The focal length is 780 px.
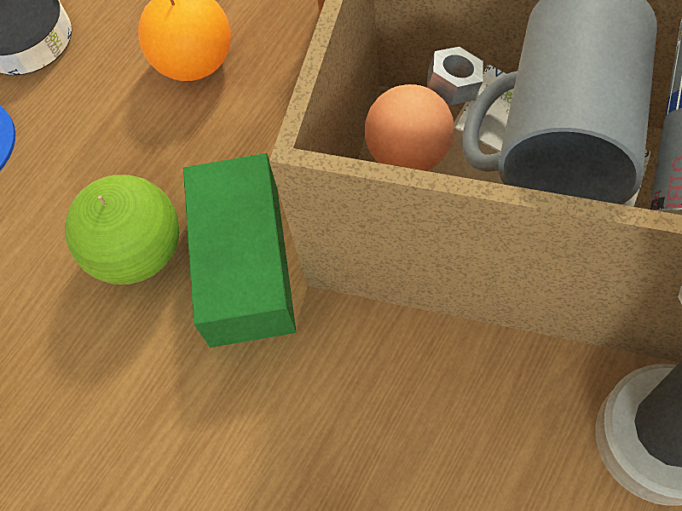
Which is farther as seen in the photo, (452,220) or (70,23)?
(70,23)

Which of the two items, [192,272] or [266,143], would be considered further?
[266,143]

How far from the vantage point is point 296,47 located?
0.683 metres

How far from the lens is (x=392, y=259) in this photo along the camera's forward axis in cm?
50.1

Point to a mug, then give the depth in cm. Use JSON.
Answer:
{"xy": [579, 92], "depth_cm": 39.9}

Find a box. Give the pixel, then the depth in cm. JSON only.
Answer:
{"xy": [237, 251], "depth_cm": 54.4}

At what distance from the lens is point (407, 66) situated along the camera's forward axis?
62.1 cm

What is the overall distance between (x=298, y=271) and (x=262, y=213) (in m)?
0.057

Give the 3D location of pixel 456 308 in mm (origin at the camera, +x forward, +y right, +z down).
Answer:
(547, 81, 37)

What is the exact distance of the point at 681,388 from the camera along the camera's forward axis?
39.9 centimetres

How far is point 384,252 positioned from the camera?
0.495 metres

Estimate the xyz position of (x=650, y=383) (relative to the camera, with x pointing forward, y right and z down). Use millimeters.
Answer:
(492, 195, 81)

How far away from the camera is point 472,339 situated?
21.71 inches

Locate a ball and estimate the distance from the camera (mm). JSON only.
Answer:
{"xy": [409, 128], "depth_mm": 467}

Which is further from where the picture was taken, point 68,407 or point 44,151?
point 44,151

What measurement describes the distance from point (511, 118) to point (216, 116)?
309 millimetres

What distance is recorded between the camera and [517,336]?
0.549 metres

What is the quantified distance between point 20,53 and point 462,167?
404mm

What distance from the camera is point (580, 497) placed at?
19.63 inches

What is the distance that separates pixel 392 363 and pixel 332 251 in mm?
95

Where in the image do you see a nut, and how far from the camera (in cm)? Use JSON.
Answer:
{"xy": [459, 67], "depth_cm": 50.8}
